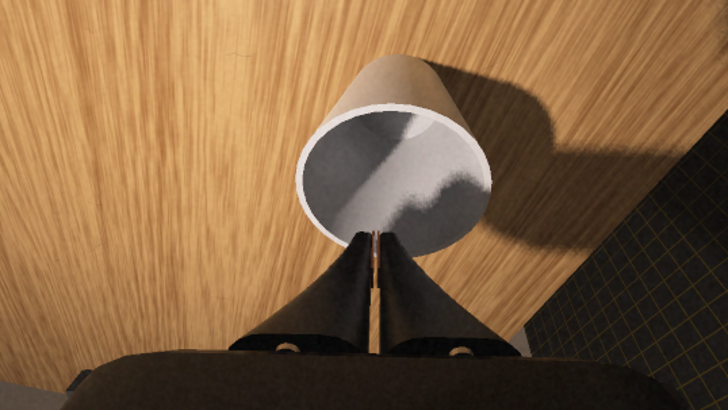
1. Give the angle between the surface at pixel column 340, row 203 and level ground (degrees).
82
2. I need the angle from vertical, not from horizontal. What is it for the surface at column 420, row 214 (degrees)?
8
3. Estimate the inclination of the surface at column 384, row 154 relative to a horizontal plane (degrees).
82
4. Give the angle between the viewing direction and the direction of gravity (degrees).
41
